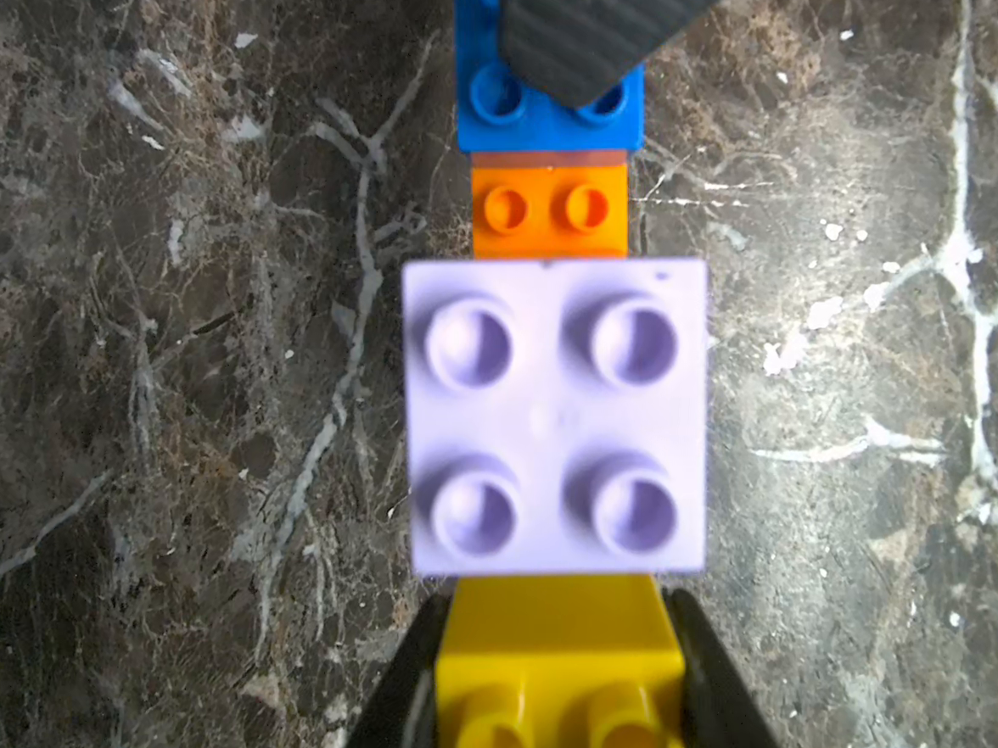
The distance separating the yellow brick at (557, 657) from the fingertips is 27 millimetres.
